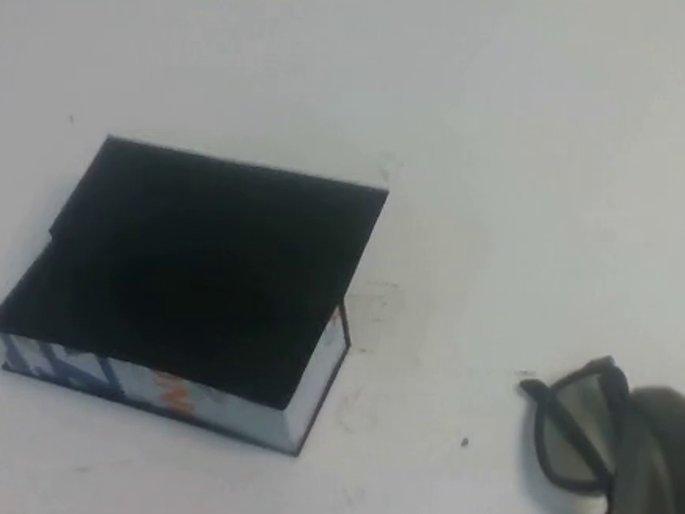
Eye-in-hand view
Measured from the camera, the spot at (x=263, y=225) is 18 inches away.
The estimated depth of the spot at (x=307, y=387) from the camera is 17 inches.
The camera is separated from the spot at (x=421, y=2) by 25 inches.
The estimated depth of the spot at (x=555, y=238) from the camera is 20 inches.
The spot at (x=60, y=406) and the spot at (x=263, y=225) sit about 5 inches from each other.
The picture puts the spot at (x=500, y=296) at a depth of 19 inches.
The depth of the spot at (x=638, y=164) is 21 inches.
